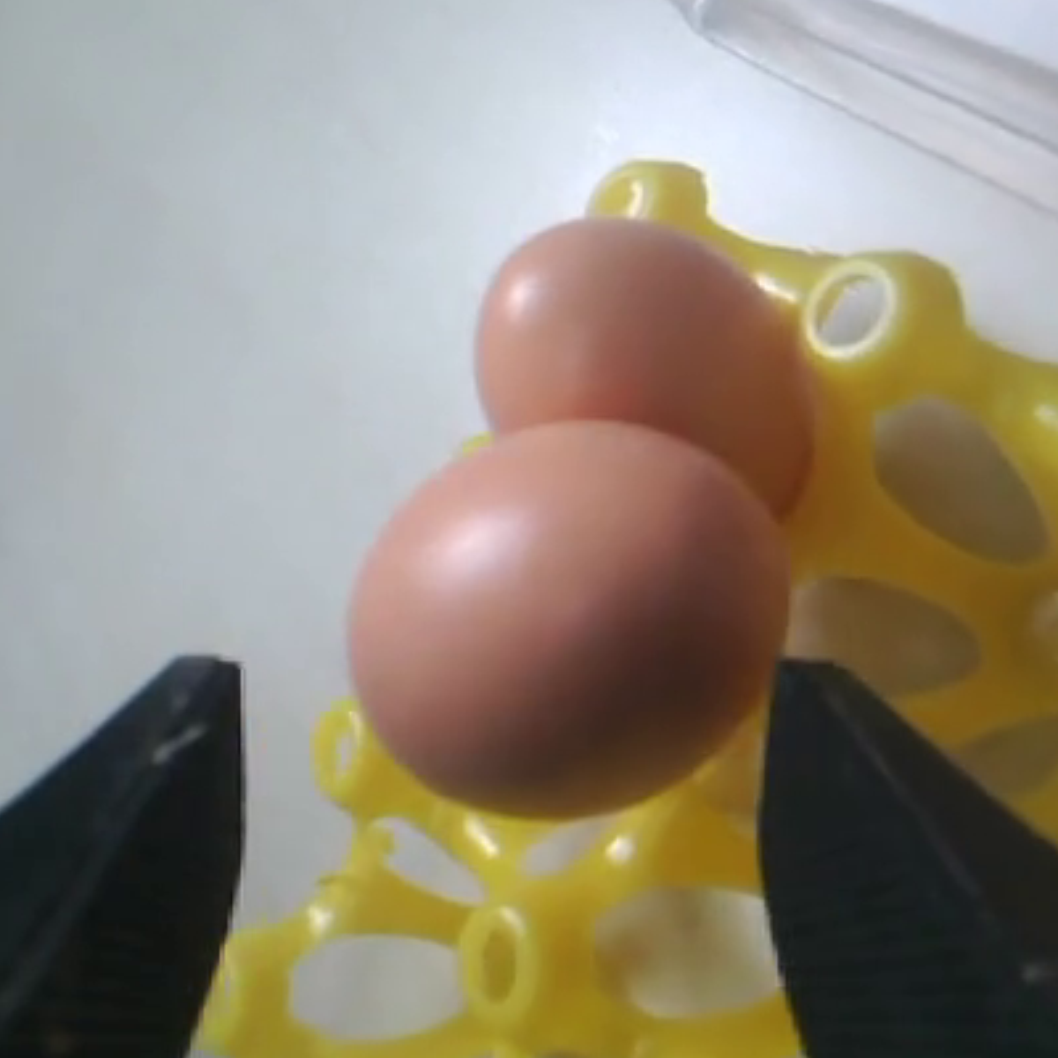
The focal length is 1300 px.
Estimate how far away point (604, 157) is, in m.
0.260
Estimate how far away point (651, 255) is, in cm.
15.7
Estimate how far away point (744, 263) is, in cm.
18.4
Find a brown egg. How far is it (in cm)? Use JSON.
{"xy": [569, 604], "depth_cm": 12.4}
